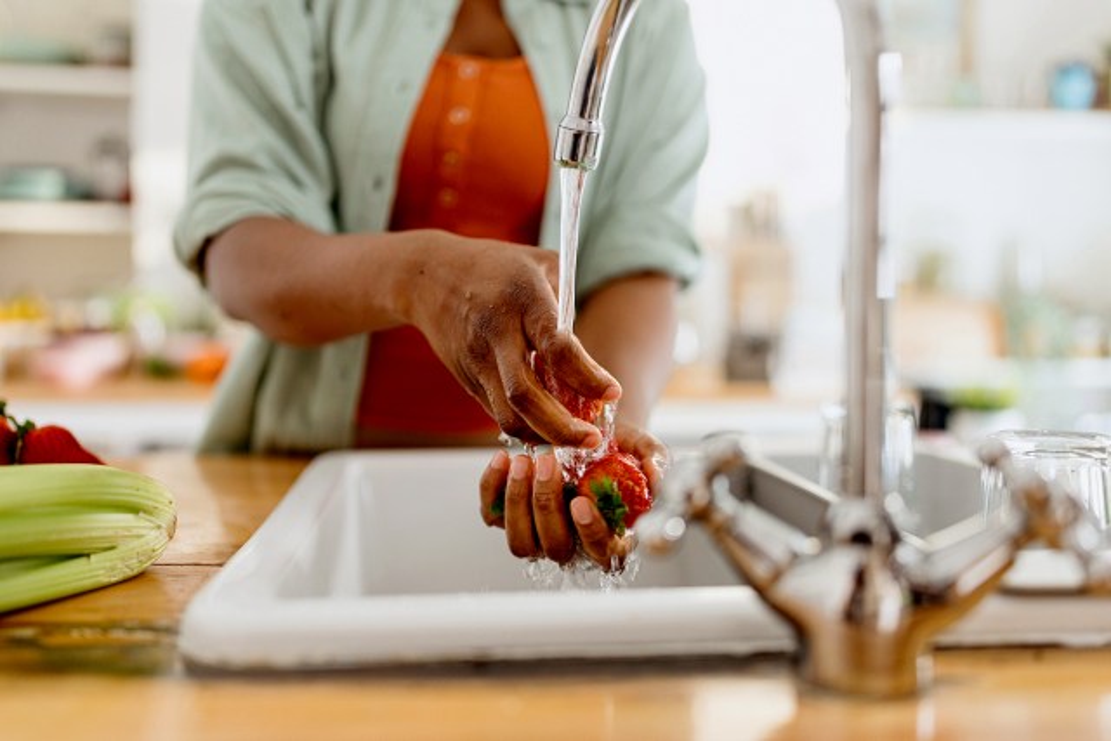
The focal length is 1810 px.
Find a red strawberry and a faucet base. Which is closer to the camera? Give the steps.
Red strawberry: at (617, 488), depth ≈ 92.7 cm
Faucet base: at (865, 668), depth ≈ 72.3 cm
Compare the depths: 72.3 < 92.7
Closer: faucet base
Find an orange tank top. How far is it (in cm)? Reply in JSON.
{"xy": [457, 196], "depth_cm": 131.2}
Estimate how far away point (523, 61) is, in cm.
131.2
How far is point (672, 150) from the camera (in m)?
1.32
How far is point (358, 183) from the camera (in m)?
1.30
